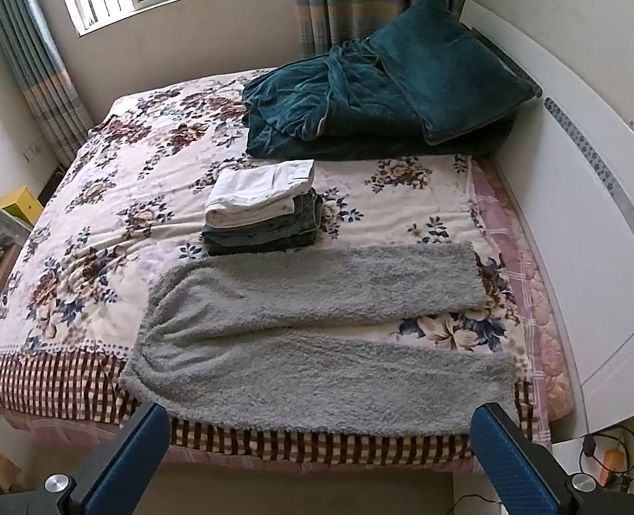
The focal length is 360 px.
How far apart, point to point, are the spot at pixel [290, 295] and the spot at pixel [89, 279] in millimeters?
649
What's the front-to-back distance from the spot at pixel [316, 313] to the spot at pixel [348, 178], relative to the camera in millimeters?
309
The spot at pixel [328, 485] closer than 1700mm to the lens?
yes
